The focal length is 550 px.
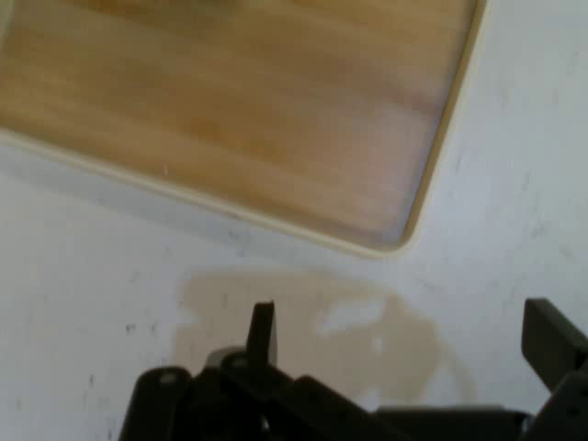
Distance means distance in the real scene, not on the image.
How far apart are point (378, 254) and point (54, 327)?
213mm

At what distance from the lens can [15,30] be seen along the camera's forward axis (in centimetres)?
37.2

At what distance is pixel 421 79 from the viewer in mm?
344

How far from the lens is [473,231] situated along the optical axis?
1.114 ft

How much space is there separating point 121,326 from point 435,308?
19.7 centimetres

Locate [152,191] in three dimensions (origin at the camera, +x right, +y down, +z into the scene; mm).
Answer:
(-91, -18, 359)

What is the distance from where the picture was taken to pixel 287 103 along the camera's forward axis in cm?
35.0

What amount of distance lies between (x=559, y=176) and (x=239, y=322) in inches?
8.44

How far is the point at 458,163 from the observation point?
0.34 m

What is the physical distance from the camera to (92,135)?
362 mm

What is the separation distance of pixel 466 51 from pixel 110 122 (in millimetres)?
227

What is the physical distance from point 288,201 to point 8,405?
0.22 meters

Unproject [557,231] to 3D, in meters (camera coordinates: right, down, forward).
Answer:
(0.157, 0.007, 0.335)

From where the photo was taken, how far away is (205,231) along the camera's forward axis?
355mm

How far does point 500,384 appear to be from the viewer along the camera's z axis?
13.15 inches

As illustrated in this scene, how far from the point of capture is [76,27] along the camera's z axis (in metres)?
0.37

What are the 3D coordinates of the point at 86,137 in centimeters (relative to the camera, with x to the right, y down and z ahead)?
(-13.4, -5.3, 36.2)
